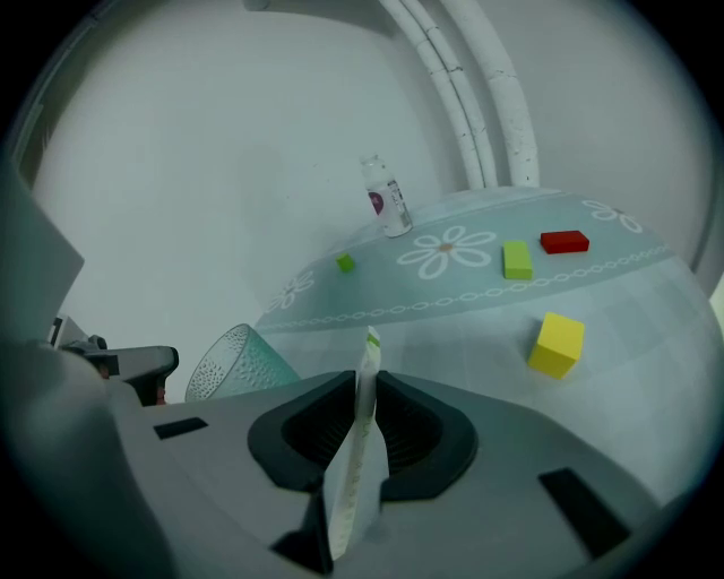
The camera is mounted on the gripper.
Prompt: Check which of the small green block at 346,261 and pixel 272,282 is farther from the camera.
Response: pixel 272,282

Prompt: Check which of pixel 295,286 and the small bottle at 387,199 is farther from the camera.
Response: pixel 295,286

Prompt: Check which of pixel 292,371 and pixel 387,207 is farther from the camera.
Response: pixel 387,207

Prompt: Check which of pixel 246,179 and pixel 377,305 is farther from the camera.
Response: pixel 246,179

